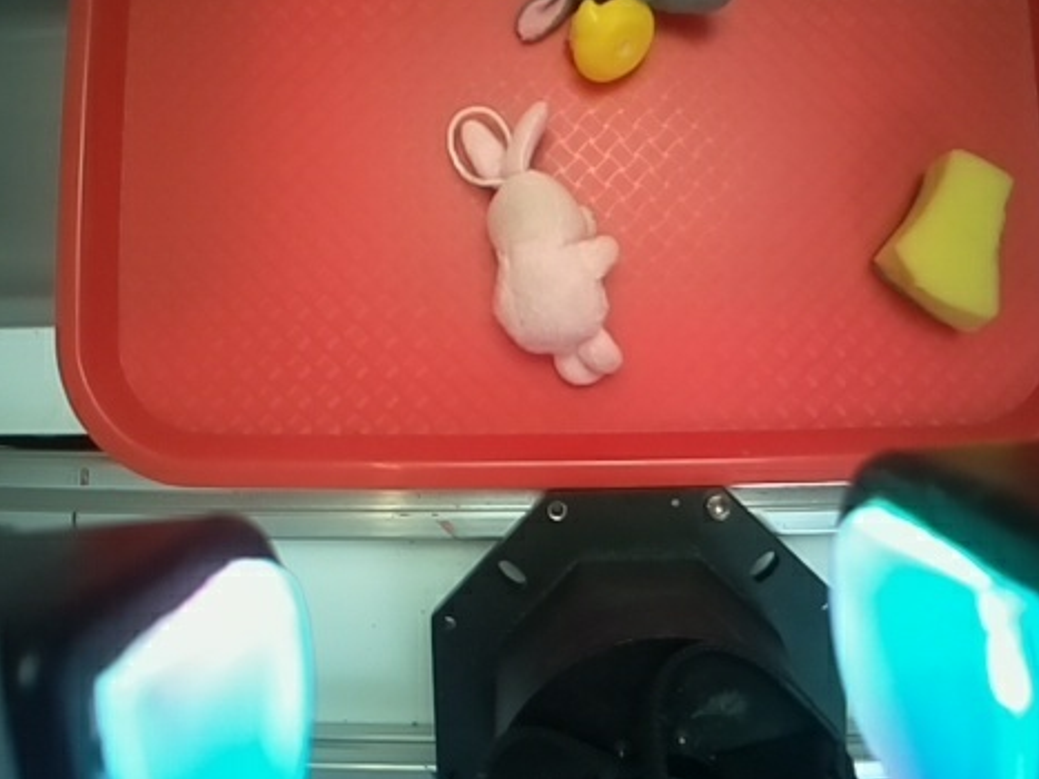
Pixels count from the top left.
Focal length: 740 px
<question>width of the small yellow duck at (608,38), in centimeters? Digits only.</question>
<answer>3.3</answer>
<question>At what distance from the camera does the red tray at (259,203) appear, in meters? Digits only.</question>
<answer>0.282</answer>
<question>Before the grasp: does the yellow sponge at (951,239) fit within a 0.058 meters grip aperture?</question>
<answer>yes</answer>
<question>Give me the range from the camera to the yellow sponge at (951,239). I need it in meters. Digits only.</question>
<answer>0.267</answer>
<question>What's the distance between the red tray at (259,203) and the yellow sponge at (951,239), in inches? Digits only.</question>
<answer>10.3</answer>
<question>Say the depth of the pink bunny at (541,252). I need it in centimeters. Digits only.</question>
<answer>25.3</answer>
